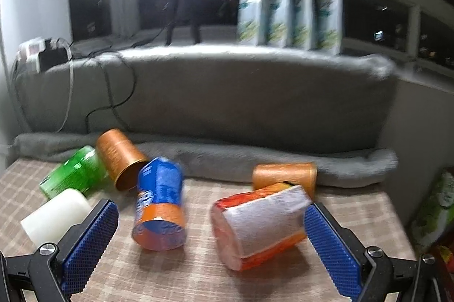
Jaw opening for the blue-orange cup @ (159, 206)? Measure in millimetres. About 58 millimetres, judging by the image.
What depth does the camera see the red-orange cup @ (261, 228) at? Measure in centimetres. Roughly 20.0 centimetres.
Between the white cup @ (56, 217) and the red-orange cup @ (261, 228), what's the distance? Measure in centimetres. approx 23.8 centimetres
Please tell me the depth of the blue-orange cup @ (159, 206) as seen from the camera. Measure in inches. It's about 9.6 inches away.
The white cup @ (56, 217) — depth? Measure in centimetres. Approximately 21.8 centimetres.
